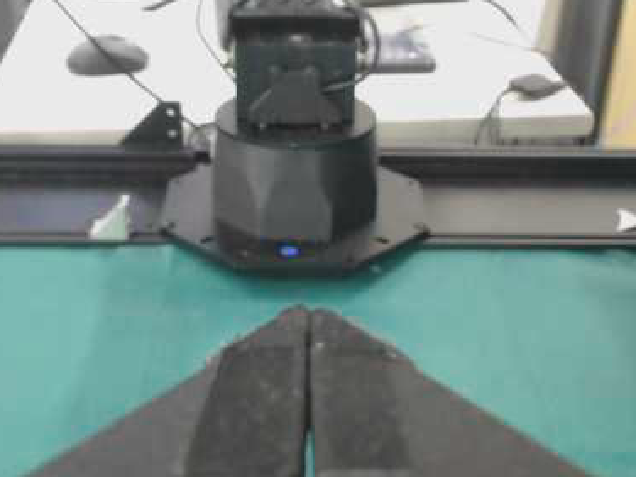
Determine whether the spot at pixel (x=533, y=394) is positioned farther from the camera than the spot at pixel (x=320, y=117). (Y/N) N
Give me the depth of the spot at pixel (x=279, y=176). About 77 cm
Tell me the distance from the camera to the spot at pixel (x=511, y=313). About 75 cm
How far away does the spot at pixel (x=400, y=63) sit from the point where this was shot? About 125 cm
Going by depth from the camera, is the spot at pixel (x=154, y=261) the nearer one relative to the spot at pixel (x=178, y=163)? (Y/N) Y
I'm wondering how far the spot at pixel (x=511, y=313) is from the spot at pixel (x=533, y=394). About 10 cm
